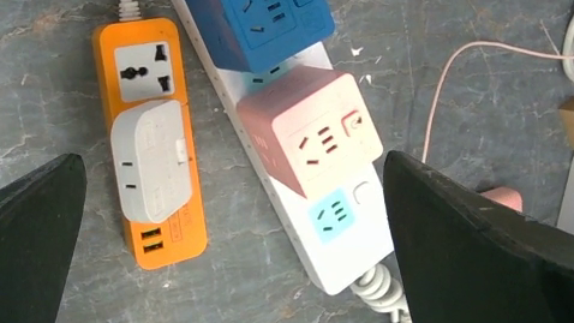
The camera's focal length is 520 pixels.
To move the white adapter at (x=147, y=131) away from the middle of the image, do I slide it right or left?
Answer: left
Suppose the pink adapter at (x=306, y=119) gets packed so it sits right over the white adapter at (x=147, y=131). In the photo, does the pink adapter at (x=306, y=119) move right or left?
Answer: left
